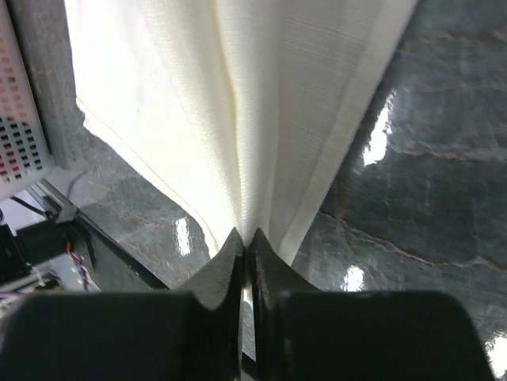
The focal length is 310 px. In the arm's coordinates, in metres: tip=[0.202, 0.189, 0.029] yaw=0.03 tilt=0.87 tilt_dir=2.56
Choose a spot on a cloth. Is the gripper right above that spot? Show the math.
Cloth: pixel (233, 102)
Spot straight below the gripper: (273, 221)
Offset right in the picture ≈ -0.021 m
Offset up in the picture ≈ 0.059 m
Picture right, in the arm's axes = (cos(yaw), sin(yaw)) = (cos(0.03), sin(0.03)) = (1.000, 0.030)
Picture up, in the arm's axes = (-sin(yaw), cos(yaw)) = (-0.030, 1.000)
Move = offset right · picture right + offset up · picture up = -0.021 · (1.000, 0.030) + 0.059 · (-0.030, 1.000) = (-0.023, 0.058) m
Goal = tip + move = (0.202, 0.189) + (-0.023, 0.058) = (0.179, 0.247) m
Distance to move = √((-0.023)² + 0.058²) = 0.062 m
Lined up (within 0.02 m)? 0.062 ≥ 0.02, so no
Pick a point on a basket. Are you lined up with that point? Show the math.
Basket: pixel (27, 162)
Spot straight below the gripper: (273, 221)
Offset right in the picture ≈ -0.386 m
Offset up in the picture ≈ -0.045 m (as if seen from straight overhead; perspective puts the point's pixel above the landing spot)
Picture right, in the arm's axes = (cos(yaw), sin(yaw)) = (cos(0.03), sin(0.03)) = (1.000, 0.030)
Picture up, in the arm's axes = (-sin(yaw), cos(yaw)) = (-0.030, 1.000)
Move = offset right · picture right + offset up · picture up = -0.386 · (1.000, 0.030) + (-0.045) · (-0.030, 1.000) = (-0.385, -0.057) m
Goal = tip + move = (0.202, 0.189) + (-0.385, -0.057) = (-0.183, 0.132) m
Distance to move = √((-0.385)² + (-0.057)²) = 0.389 m
Lined up (within 0.02 m)? 0.389 ≥ 0.02, so no
